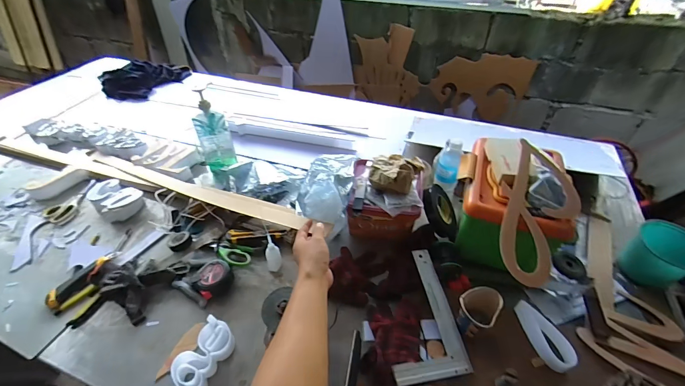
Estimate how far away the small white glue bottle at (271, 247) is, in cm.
74.9
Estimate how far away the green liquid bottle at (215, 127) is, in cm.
94.5
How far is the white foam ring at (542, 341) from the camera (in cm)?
63.2
